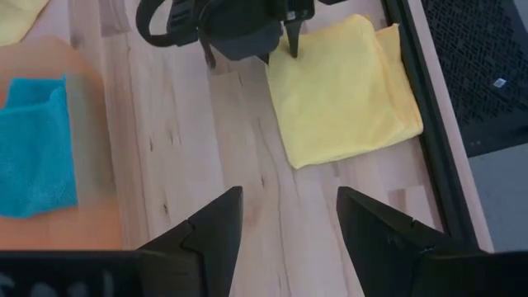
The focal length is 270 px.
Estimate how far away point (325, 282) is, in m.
0.288
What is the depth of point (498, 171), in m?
0.820
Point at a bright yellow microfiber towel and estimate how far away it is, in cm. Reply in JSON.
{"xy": [345, 106], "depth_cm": 29.7}
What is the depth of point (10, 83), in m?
0.318
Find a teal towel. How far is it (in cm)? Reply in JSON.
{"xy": [37, 178], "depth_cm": 30.7}
